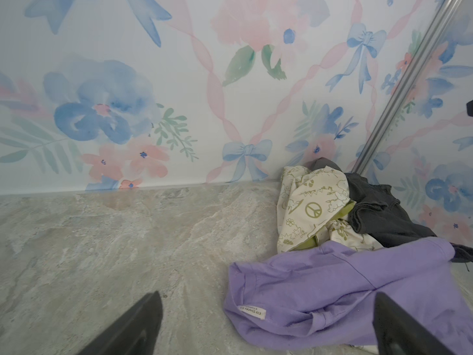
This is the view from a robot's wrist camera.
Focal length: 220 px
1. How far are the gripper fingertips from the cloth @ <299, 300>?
0.245m.
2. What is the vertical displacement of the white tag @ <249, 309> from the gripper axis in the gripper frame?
0.196m down.
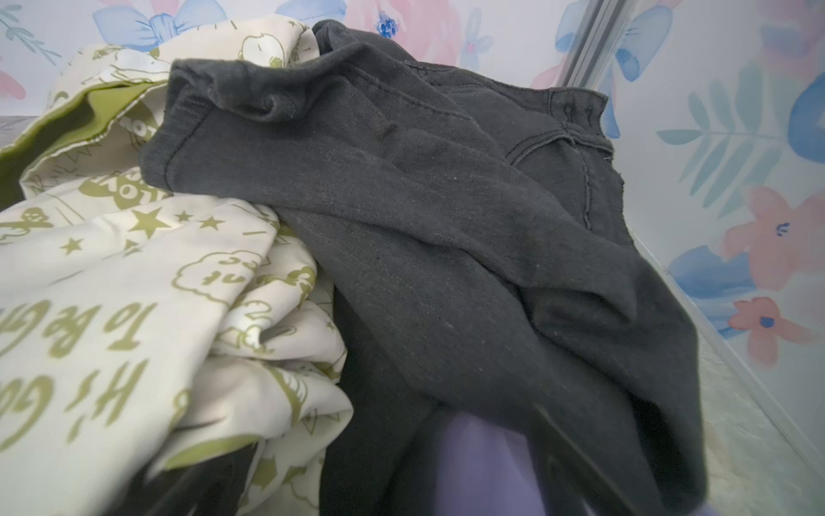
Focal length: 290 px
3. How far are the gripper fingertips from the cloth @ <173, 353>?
0.064m.
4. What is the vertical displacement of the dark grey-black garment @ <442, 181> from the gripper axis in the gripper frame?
0.052m up.
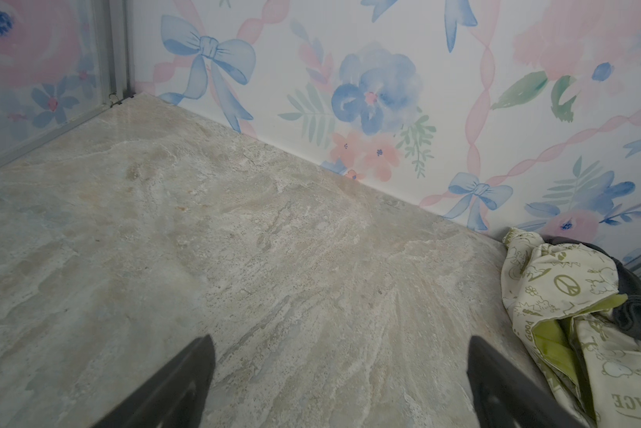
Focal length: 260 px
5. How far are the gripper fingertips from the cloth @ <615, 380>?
0.392m.
